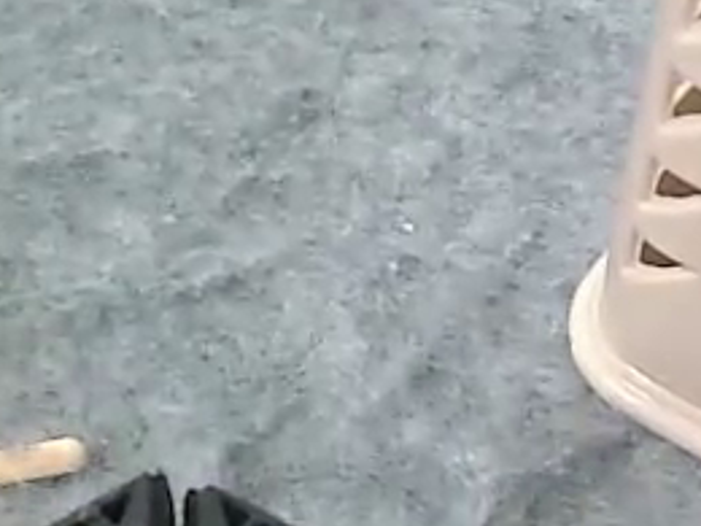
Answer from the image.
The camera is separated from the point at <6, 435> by 19.5 centimeters.
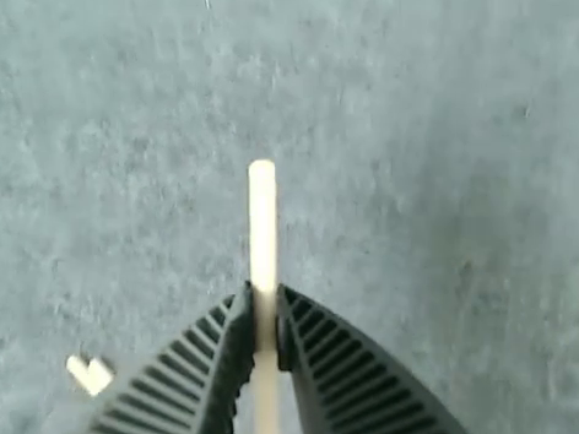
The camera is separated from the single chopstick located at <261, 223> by 13.5 centimeters.
